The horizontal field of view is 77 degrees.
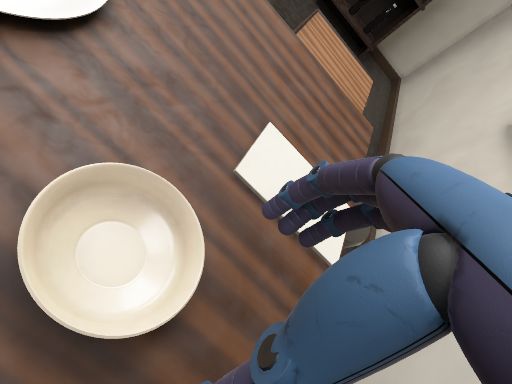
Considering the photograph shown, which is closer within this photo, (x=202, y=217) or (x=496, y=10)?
(x=202, y=217)

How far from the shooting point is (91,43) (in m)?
0.382

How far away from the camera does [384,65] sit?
3.620m

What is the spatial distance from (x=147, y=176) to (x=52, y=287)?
121 millimetres

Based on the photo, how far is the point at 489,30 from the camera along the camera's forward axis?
2881 millimetres

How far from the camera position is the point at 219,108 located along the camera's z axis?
0.480 m

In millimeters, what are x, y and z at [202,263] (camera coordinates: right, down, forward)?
(-51, 69, 307)

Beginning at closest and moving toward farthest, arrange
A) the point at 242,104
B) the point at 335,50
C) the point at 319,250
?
the point at 319,250 → the point at 242,104 → the point at 335,50

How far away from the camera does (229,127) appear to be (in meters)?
0.477

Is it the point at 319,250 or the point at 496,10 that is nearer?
the point at 319,250

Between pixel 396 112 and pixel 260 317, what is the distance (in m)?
3.171

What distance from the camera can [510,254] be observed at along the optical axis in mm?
65

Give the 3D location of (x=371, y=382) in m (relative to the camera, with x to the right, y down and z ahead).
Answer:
(0.470, 0.775, 1.302)

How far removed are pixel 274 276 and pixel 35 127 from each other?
312mm

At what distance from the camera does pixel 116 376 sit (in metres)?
0.268

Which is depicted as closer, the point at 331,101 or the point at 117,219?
the point at 117,219

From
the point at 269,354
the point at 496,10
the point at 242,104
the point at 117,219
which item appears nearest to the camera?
the point at 269,354

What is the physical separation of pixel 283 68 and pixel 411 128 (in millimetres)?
2345

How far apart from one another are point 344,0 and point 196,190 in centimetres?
353.2

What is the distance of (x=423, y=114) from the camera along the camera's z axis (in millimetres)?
2653

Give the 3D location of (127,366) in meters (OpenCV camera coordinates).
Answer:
(-0.111, 0.150, 0.275)

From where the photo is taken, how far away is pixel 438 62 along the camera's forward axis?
3223 millimetres

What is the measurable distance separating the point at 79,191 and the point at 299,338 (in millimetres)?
261
